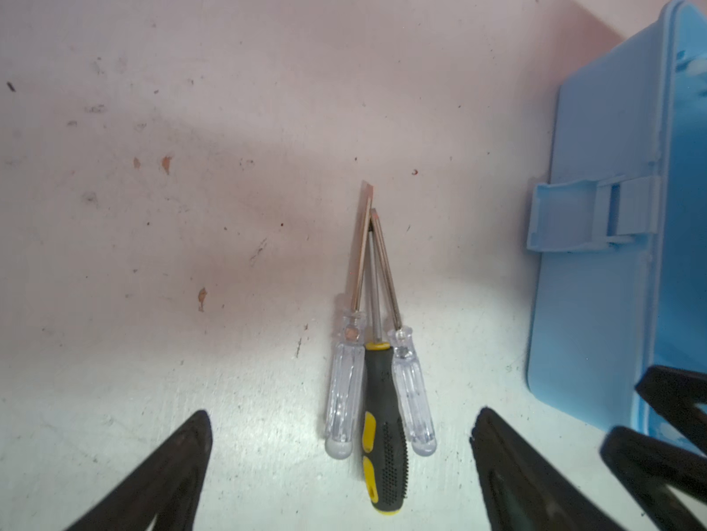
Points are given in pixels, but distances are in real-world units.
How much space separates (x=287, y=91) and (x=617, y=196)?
0.211m

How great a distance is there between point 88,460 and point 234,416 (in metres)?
0.063

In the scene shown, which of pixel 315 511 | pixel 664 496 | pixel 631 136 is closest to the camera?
pixel 664 496

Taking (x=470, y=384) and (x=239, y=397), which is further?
(x=470, y=384)

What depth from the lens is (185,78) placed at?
0.144 m

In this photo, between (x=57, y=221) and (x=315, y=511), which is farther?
(x=315, y=511)

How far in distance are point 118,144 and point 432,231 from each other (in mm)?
181

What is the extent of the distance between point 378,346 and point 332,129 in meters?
0.123

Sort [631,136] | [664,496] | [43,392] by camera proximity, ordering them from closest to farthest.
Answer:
[664,496] → [43,392] → [631,136]

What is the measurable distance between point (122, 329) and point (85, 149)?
78 millimetres

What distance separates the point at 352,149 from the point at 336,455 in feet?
0.536

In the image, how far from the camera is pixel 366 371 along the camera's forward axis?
174 millimetres

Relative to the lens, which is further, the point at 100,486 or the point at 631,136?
the point at 631,136

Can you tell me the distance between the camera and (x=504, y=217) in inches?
9.08

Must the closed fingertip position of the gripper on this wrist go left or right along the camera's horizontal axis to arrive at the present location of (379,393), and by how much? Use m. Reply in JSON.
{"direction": "right", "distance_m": 0.020}

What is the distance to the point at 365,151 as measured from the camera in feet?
0.605

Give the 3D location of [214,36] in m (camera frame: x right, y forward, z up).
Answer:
(-0.073, 0.150, 0.112)

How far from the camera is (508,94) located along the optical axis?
0.234 m

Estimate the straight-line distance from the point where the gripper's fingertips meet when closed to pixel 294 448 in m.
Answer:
0.089

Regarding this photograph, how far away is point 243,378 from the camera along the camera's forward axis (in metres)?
0.155

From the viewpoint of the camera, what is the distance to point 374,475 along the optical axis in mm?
162

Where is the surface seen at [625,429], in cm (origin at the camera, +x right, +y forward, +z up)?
(9.1, 10.4, -5.1)

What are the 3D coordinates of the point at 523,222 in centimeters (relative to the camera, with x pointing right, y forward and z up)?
(13.2, 23.9, 3.1)

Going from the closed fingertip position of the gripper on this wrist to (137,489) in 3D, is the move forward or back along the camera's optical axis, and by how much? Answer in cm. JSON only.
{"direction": "back", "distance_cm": 3.2}

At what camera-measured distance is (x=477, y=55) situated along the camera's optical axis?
222 mm

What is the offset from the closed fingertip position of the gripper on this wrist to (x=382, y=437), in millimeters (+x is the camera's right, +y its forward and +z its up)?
(21, 69, -38)

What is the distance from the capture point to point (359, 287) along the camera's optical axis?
0.180 metres
